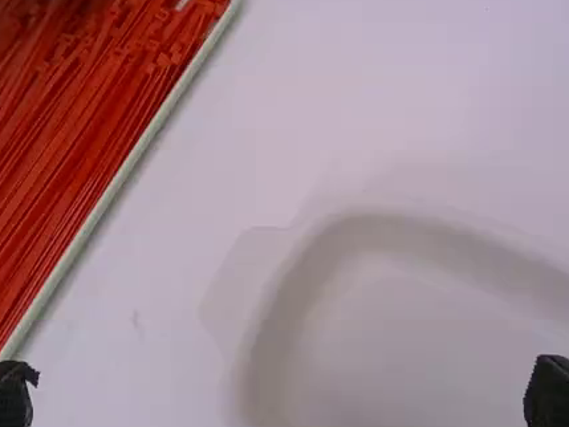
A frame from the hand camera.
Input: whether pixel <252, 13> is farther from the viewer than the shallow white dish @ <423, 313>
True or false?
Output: True
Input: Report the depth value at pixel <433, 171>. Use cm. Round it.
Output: About 30 cm.
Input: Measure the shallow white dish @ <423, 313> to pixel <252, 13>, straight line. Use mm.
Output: Somewhere around 235 mm.
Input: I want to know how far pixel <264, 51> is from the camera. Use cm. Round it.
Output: 35 cm, roughly.
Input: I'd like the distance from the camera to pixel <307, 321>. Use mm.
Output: The camera is 272 mm from pixel <307, 321>.
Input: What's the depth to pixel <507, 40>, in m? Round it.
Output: Pixel <507, 40> sits about 0.32 m away.
